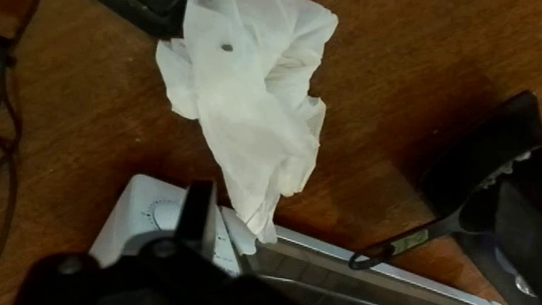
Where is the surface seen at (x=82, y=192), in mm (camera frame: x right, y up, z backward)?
(-121, -26, -336)

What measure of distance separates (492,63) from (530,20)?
0.122 ft

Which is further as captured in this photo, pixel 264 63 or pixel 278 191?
pixel 278 191

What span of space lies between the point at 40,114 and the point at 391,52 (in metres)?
0.22

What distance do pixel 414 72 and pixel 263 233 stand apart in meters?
0.15

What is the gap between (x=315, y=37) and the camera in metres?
0.31

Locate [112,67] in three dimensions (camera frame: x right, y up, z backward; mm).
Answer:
(-92, 49, -302)

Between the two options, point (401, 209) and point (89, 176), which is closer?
point (89, 176)

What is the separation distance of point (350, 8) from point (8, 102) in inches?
8.29

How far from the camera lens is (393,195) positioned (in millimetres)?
415

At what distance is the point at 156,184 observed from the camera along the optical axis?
31.5 centimetres

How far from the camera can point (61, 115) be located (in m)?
0.31

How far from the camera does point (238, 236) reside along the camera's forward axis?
1.038ft

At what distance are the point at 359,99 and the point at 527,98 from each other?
0.11m

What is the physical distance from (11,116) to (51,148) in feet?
0.10

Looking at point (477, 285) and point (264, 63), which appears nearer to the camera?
point (264, 63)

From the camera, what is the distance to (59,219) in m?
0.34

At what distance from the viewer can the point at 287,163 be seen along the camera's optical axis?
33.1 centimetres

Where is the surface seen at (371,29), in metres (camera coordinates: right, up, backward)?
(0.064, 0.079, -0.337)

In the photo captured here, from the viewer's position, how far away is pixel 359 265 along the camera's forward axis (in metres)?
0.37

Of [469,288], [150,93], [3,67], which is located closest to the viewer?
[3,67]

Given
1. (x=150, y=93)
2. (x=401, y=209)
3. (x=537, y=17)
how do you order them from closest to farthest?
(x=150, y=93) < (x=537, y=17) < (x=401, y=209)

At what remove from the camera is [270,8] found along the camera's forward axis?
0.28 meters
